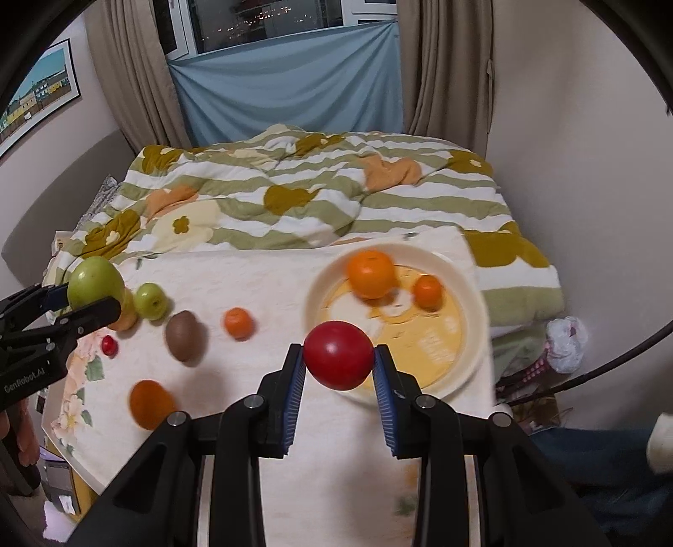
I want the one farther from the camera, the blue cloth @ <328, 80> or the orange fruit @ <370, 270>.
the blue cloth
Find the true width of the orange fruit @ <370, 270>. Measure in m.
0.052 m
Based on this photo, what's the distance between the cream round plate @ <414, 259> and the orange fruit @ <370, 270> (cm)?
7.6 cm
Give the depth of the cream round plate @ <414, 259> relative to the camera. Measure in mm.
314 mm
